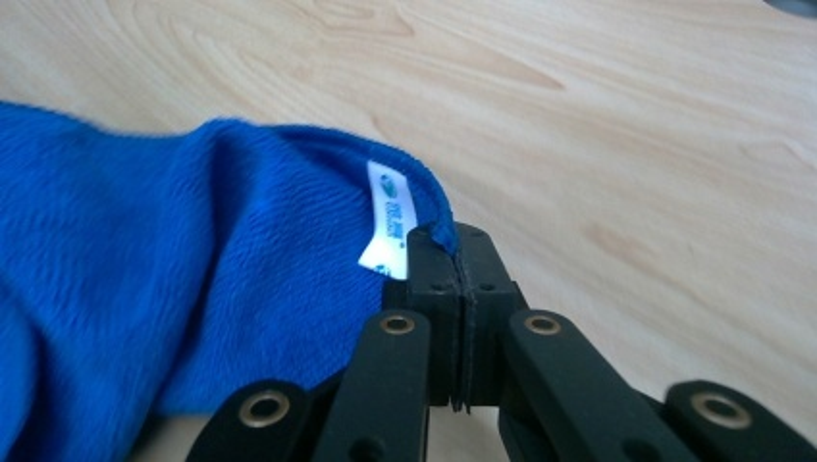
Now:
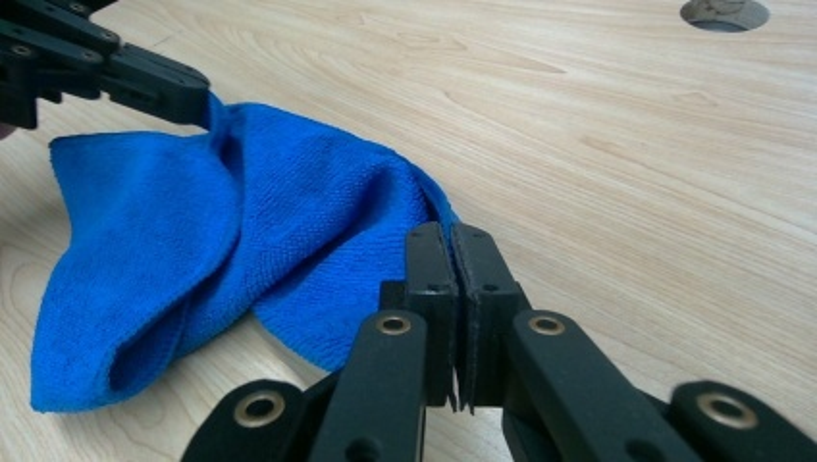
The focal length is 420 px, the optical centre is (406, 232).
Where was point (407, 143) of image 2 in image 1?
hidden
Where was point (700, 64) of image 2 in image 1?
[784, 82]
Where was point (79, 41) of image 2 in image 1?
moved
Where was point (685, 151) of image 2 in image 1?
[761, 268]
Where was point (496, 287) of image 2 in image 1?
on the gripper
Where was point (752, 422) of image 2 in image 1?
on the gripper
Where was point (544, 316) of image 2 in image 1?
on the gripper
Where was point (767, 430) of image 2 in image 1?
on the gripper
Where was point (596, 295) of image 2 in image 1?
out of view
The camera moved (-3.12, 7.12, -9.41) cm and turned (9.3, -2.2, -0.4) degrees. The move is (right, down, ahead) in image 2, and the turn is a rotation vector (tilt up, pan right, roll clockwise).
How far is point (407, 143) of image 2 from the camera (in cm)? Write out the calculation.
Same point in image 1: hidden, so can't triangulate
Estimated depth ≈ 24.3 cm
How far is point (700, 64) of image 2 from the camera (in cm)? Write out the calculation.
Same point in image 1: (784, 82)
Lens distortion: small
With the camera's turn undone = (784, 82) rotated by (-9.3, 2.2, 0.4) degrees = (798, 154)
Parallax in x = 798 - 700 = 98 px
Pixels from centre = 798 - 406 = 392 px
Depth = (focal length × move right - pixels from centre × move ahead) / parallax = (420 × (-3.12) - 392 × (-9.41)) / 98 = (-1310.4 - (-3688.72)) / 98 = 2378.32 / 98 = 24.3 cm
